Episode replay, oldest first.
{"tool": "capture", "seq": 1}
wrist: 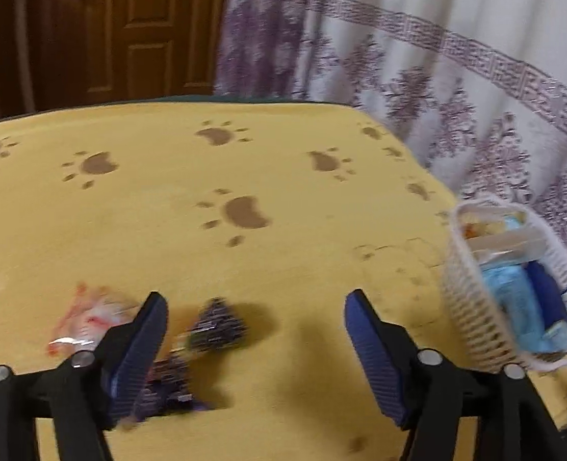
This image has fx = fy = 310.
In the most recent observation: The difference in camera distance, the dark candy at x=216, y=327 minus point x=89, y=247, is -4 cm.
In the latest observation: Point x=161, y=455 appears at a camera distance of 13 cm.
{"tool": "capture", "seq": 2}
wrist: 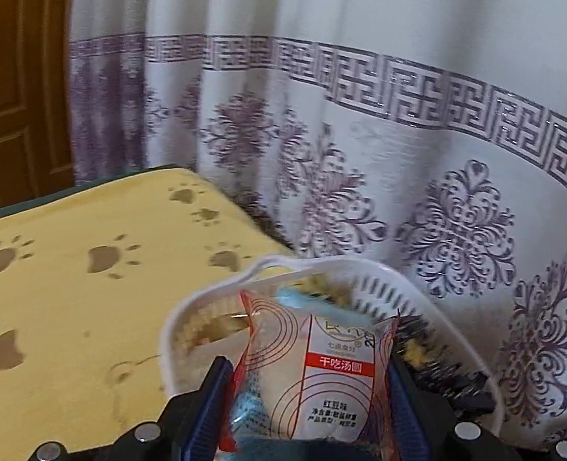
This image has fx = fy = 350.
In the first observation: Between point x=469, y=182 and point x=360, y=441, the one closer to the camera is point x=360, y=441.
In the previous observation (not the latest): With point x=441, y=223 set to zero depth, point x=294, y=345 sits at -13 cm.
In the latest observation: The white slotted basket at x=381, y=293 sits 24 cm from the camera.
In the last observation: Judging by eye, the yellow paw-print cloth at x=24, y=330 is 23 cm from the camera.
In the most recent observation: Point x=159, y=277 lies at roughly 31 cm from the camera.
